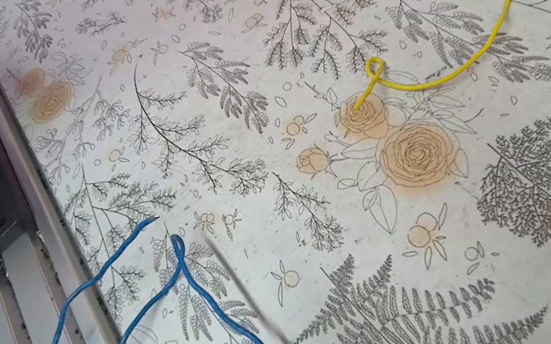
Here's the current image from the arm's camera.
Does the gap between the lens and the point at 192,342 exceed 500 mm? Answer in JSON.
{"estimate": false}
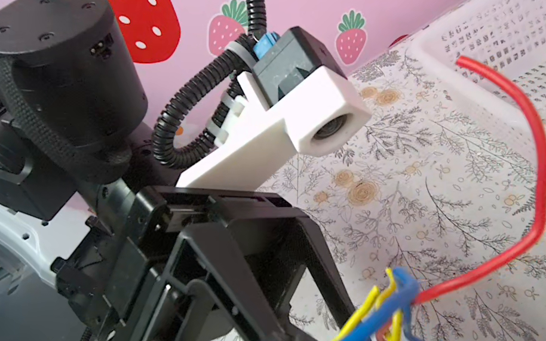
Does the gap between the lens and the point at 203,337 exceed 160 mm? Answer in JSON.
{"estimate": true}
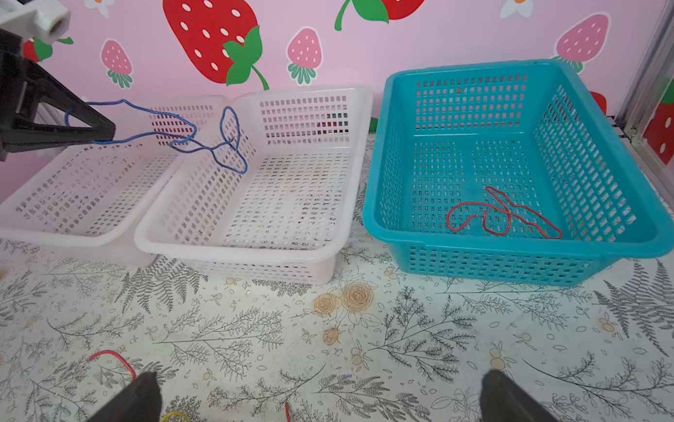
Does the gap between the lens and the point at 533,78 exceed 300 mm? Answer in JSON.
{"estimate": true}
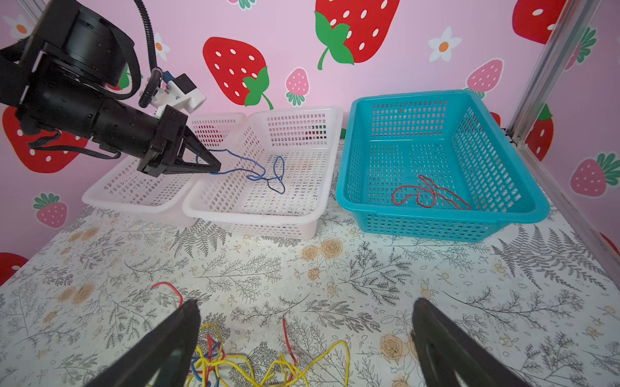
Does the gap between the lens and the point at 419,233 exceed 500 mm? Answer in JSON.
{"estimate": false}
